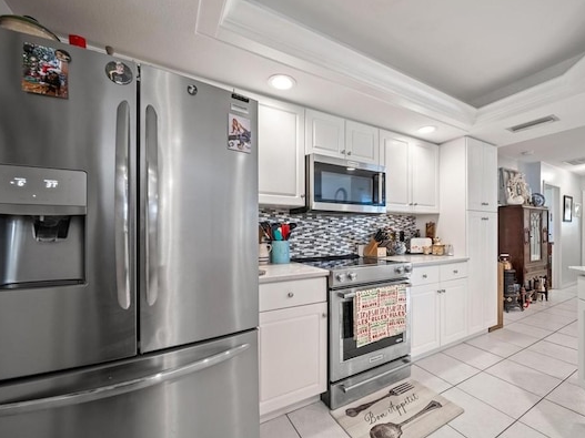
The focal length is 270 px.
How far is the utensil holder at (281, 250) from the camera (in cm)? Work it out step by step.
Edge pixels: (280, 240), (280, 264)
Actual size ≈ 19.6 cm
Size in the image = 264 − 240 = 24 px
Depth = focal length × actual size ÷ size in the image = 270 × 19.6 ÷ 24 = 220.5 cm
